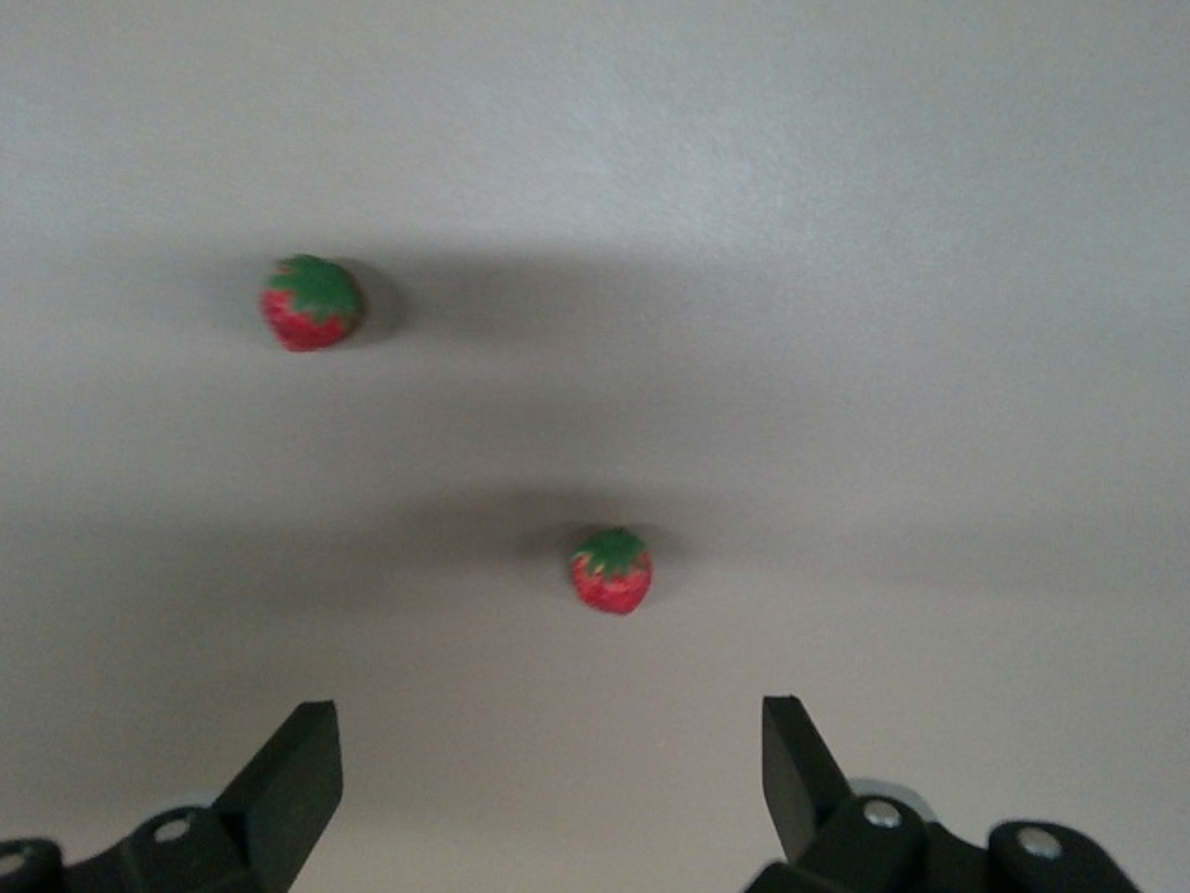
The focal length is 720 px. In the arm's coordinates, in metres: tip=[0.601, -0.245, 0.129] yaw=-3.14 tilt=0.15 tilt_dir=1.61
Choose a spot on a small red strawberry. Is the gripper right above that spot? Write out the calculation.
Small red strawberry: at (608, 566)
Going straight down, the gripper lands at: (567, 508)
Error right in the picture ≈ 0.017 m
Error up in the picture ≈ -0.018 m
Picture right, in the arm's axes = (cos(yaw), sin(yaw)) = (cos(-3.14), sin(-3.14)) = (-1.000, -0.002)
Picture up, in the arm's axes = (-sin(yaw), cos(yaw)) = (0.002, -1.000)
Move = error right · picture right + error up · picture up = 0.017 · (-1.000, -0.002) + (-0.018) · (0.002, -1.000) = (-0.017, 0.018) m
New position = tip + move = (0.601, -0.245) + (-0.017, 0.018) = (0.584, -0.227) m
Length of the move = √((-0.017)² + 0.018²) = 0.025 m
Lined up (within 0.02 m)? 0.025 ≥ 0.02, so no
